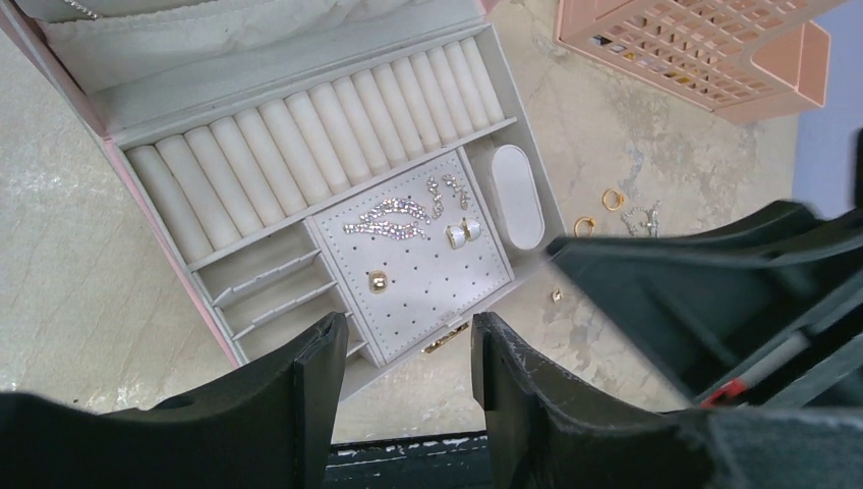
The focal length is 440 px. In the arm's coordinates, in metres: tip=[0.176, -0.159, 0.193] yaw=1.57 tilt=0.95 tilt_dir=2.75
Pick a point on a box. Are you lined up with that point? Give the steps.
Box: at (292, 272)
Spot straight below the gripper: (330, 296)
Gap right in the picture ≈ -0.020 m
Gap up in the picture ≈ 0.014 m
Picture right, in the arm's axes = (cos(yaw), sin(yaw)) = (cos(1.57), sin(1.57)) = (0.001, 1.000)
Picture up, in the arm's axes = (-sin(yaw), cos(yaw)) = (-1.000, 0.001)
Move = gap right × picture right + gap up × picture up = -0.020 × (0.001, 1.000) + 0.014 × (-1.000, 0.001) = (-0.014, -0.020) m
New position = tip + move = (0.176, -0.159) + (-0.014, -0.020) = (0.162, -0.179) m
Distance to move = √((-0.014)² + (-0.020)²) = 0.024 m
Lined up (within 0.02 m)? 0.024 ≥ 0.02, so no
